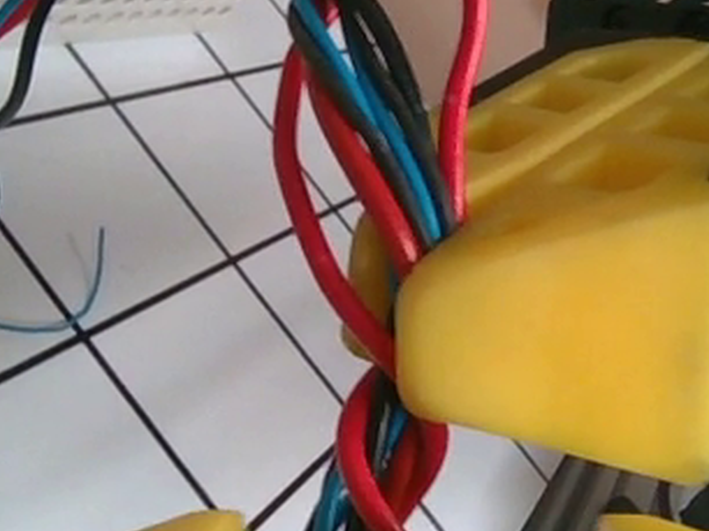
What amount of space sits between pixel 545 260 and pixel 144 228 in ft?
1.158

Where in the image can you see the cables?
(367, 128)

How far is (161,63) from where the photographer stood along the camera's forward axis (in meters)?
0.503

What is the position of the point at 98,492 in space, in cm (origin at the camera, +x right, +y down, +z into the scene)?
(-9.1, 8.1, 33.5)

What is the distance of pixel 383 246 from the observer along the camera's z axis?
0.322ft

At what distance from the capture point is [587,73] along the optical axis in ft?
0.428

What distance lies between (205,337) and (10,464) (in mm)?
110

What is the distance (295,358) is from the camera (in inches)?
17.37

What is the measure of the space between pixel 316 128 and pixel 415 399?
0.483 metres

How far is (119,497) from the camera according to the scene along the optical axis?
0.340 m

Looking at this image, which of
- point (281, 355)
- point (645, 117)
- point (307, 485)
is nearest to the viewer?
point (645, 117)

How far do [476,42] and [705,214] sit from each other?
3.3 cm

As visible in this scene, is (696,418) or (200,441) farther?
(200,441)

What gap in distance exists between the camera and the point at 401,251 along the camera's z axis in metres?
0.095

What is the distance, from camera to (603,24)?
15.7 centimetres

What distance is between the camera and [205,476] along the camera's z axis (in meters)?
0.369

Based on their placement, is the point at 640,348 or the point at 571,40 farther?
the point at 571,40

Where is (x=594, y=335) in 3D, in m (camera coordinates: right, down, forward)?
(0.025, 0.007, 0.093)
